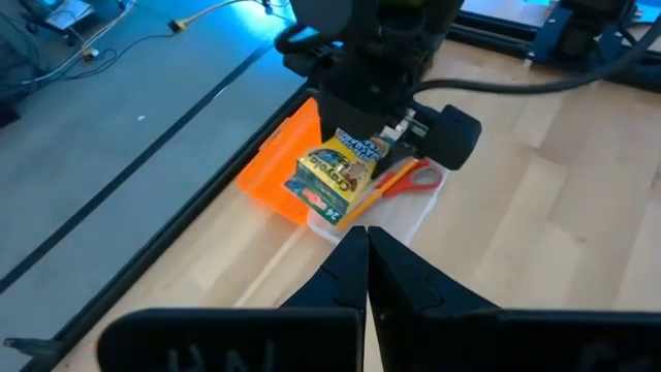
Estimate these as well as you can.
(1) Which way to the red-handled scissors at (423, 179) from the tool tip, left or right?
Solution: Right, as far as I can tell.
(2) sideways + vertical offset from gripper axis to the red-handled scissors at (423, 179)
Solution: Move the gripper 12.1cm right and 9.8cm down.
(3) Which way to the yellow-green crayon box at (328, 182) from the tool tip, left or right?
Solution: Left, as far as I can tell.
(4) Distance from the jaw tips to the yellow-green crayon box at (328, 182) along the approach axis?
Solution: About 21.5cm, forward only.
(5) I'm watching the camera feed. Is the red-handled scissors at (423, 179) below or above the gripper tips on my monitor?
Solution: The red-handled scissors at (423, 179) appears above the gripper tips in the frame.
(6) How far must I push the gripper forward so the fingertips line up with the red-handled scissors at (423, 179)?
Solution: The red-handled scissors at (423, 179): 36.9cm.
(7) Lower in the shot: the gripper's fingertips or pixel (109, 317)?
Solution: Pixel (109, 317) is lower in the shot.
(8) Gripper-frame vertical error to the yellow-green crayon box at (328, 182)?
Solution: Go 5.1cm down.
